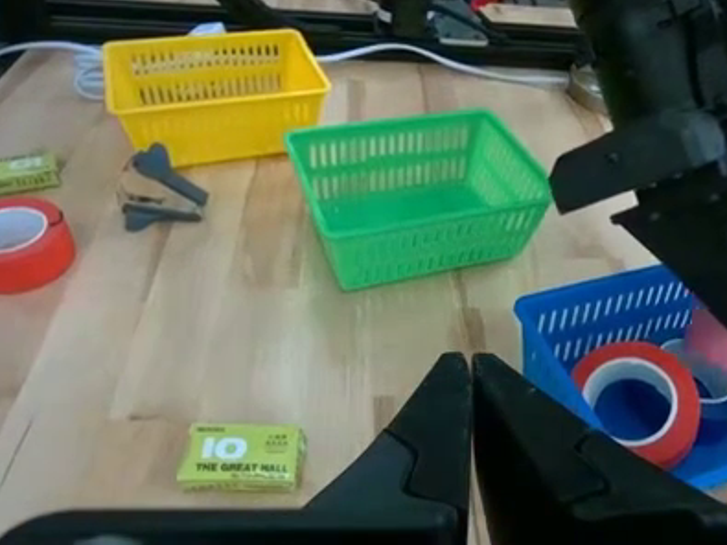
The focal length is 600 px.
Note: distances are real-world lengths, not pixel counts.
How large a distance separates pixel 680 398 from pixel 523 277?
0.468ft

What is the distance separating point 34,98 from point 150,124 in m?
0.171

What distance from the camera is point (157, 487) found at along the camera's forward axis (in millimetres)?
282

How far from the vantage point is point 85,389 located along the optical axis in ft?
1.051

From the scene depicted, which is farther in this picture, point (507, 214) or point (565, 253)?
point (565, 253)

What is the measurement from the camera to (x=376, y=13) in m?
0.647

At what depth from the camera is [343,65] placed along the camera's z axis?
0.606 m

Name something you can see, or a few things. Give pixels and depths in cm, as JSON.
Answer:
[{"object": "red tape roll", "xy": [637, 398], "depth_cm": 29.6}]

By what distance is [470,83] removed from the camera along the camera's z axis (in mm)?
590

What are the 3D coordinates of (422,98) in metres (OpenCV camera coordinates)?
(0.056, -0.163, 0.563)

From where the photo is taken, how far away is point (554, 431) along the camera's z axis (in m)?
0.073

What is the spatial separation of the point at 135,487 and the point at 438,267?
0.206 meters

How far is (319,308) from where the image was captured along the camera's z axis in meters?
0.364

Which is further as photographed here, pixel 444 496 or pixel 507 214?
pixel 507 214

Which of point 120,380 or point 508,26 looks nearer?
point 120,380

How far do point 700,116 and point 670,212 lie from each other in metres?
0.048

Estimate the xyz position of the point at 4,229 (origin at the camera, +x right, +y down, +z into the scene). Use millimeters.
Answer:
(-212, -25, 379)

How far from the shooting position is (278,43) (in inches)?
21.08
